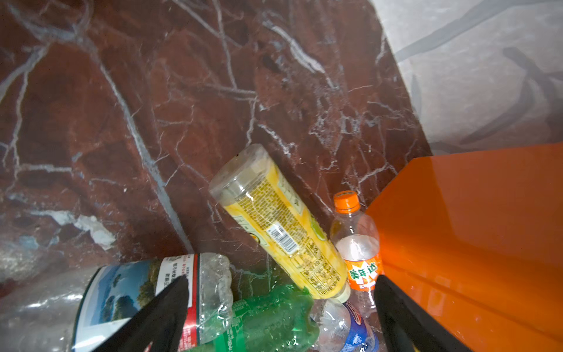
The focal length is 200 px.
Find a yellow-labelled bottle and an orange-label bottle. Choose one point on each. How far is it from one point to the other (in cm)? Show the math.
Yellow-labelled bottle: pixel (251, 188), depth ≈ 16.1 cm
Orange-label bottle: pixel (364, 270), depth ≈ 24.5 cm
Offset in the image plane ≈ 16.3 cm
Depth offset = 24.5 − 16.1 = 8.4 cm
Total distance = √(offset in the image plane² + depth offset²) = √(16.3² + 8.4²) = 18.3 cm
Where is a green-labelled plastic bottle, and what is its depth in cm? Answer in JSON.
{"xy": [272, 325], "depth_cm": 19.4}
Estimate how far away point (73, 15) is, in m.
0.15
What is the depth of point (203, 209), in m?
0.20
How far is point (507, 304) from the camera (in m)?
0.17
